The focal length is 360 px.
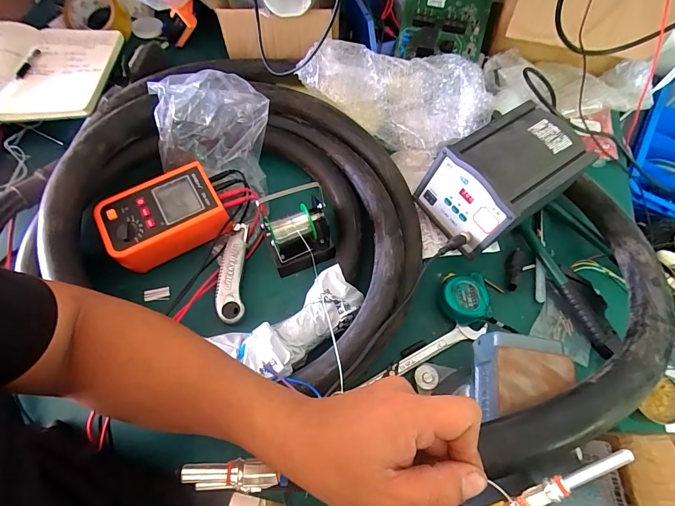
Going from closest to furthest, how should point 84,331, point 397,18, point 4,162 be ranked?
point 84,331, point 4,162, point 397,18

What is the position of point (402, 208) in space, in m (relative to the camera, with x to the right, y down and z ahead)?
(0.096, -0.066, 0.531)

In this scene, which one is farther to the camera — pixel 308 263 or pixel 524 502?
pixel 308 263

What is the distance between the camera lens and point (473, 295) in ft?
1.586

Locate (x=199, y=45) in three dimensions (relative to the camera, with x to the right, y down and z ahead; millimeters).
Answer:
(-302, -454, 787)

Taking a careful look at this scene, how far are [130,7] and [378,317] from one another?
845 millimetres

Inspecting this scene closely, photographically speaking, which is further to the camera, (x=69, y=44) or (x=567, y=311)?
(x=69, y=44)

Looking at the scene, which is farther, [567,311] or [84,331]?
[567,311]

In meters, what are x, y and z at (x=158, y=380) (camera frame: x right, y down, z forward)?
(-0.127, 0.090, 0.254)

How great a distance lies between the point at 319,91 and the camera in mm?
598

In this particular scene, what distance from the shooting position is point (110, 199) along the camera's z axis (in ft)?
1.639

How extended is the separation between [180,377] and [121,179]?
0.423m

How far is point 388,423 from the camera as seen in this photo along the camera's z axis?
196mm

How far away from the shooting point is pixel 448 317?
19.62 inches

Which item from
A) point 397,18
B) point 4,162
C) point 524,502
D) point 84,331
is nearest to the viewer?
point 524,502

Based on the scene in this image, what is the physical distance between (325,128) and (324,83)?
75 millimetres

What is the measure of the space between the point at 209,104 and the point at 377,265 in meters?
0.342

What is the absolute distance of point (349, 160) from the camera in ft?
1.844

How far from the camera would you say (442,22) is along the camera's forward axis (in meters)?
0.665

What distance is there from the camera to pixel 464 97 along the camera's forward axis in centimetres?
56.4

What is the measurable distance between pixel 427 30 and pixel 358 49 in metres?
0.146

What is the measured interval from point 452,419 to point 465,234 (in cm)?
33.7

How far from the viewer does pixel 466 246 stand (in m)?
0.494
